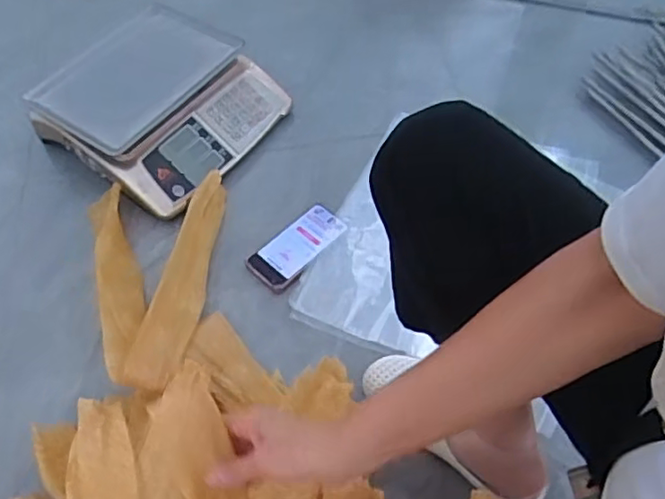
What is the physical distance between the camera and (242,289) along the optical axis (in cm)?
88.6

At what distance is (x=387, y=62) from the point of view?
3.828ft

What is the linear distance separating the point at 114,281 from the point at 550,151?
2.376 feet

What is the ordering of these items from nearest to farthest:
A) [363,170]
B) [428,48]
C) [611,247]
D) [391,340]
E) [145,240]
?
[611,247] < [391,340] < [145,240] < [363,170] < [428,48]

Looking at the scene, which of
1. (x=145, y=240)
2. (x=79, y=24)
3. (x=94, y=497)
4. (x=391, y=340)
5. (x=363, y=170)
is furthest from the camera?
(x=79, y=24)

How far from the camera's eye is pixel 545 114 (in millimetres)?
1088

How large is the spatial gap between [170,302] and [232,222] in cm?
18.6

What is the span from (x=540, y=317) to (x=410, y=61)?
0.858 meters

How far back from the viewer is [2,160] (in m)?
1.044

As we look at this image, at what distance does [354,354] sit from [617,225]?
493mm

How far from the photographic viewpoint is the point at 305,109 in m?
1.087

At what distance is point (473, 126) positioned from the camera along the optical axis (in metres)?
0.500

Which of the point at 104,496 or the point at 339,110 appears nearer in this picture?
the point at 104,496

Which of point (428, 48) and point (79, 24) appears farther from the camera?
point (79, 24)

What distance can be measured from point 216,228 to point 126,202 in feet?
0.566

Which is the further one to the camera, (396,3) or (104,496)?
(396,3)

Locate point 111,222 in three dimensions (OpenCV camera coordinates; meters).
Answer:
(-0.329, -0.041, 0.890)

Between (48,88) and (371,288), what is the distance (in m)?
0.625

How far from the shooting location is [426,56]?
46.52 inches

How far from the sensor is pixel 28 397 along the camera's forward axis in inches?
33.55

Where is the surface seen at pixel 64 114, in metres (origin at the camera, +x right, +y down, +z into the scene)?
(-0.432, -0.218, 0.957)

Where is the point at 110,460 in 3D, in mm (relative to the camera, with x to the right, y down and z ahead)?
(-241, 230, 651)

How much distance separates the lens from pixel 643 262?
36.1cm
